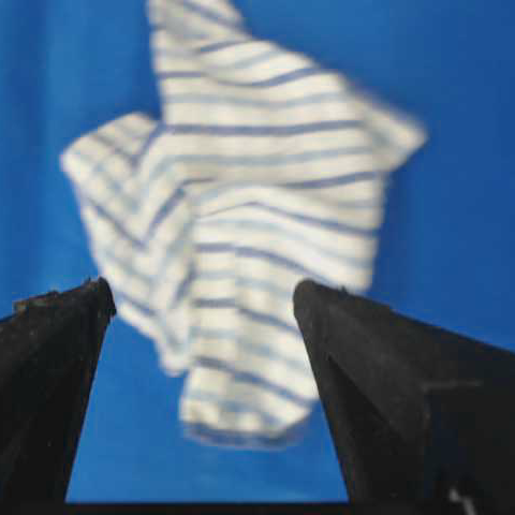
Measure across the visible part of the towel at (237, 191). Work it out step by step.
Physical size ≈ 15.6 cm
Endpoints: (153, 342), (312, 59)
Size in pixels = √((312 - 153)² + (342 - 59)²) = 325 px
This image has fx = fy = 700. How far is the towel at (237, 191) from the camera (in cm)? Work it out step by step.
Depth = focal length × physical size / size in pixels = 700 × 15.6 / 325 = 33.6 cm
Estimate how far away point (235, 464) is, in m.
0.339
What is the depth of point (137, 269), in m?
0.335
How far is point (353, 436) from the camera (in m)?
0.125
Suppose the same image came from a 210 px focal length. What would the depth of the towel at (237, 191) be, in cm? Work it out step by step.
Depth = focal length × physical size / size in pixels = 210 × 15.6 / 325 = 10.1 cm
